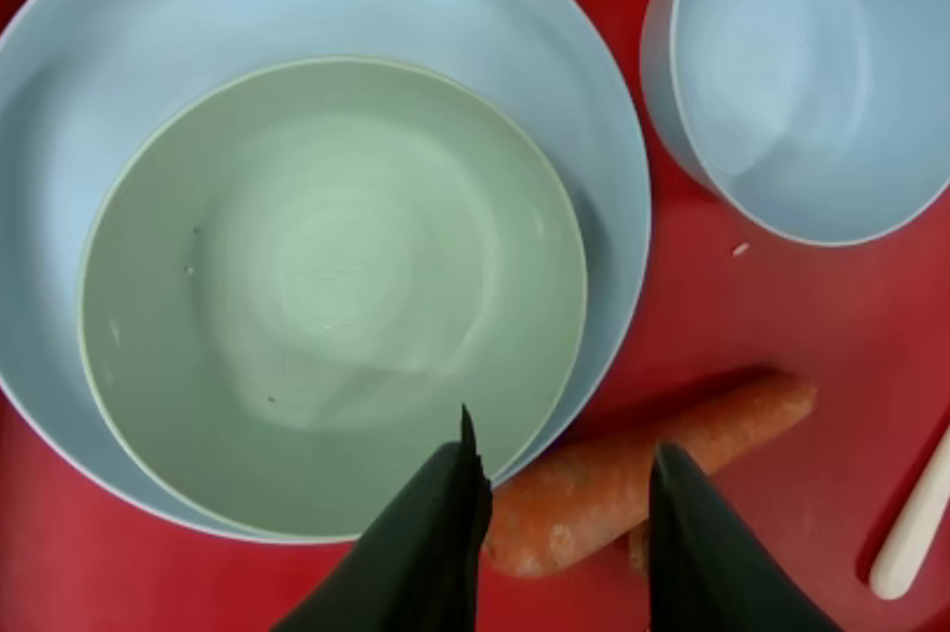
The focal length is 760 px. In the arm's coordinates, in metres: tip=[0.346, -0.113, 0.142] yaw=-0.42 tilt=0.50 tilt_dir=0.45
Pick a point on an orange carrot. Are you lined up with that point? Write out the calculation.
Orange carrot: pixel (570, 504)
Going straight down, the gripper lands at: (409, 285)
Offset right in the image ≈ 0.044 m
Offset up in the image ≈ -0.065 m
Image right, in the arm's axes = (cos(yaw), sin(yaw)) = (cos(-0.42), sin(-0.42)) = (0.913, -0.408)
Image up, in the arm's axes = (-sin(yaw), cos(yaw)) = (0.408, 0.913)
Move = offset right * image right + offset up * image up = 0.044 * (0.913, -0.408) + (-0.065) * (0.408, 0.913) = (0.014, -0.077) m
Goal = tip + move = (0.346, -0.113) + (0.014, -0.077) = (0.360, -0.190) m
Length of the move = sqrt(0.014^2 + (-0.077)^2) = 0.078 m
Lined up (within 0.02 m)? 0.078 >= 0.02, so no
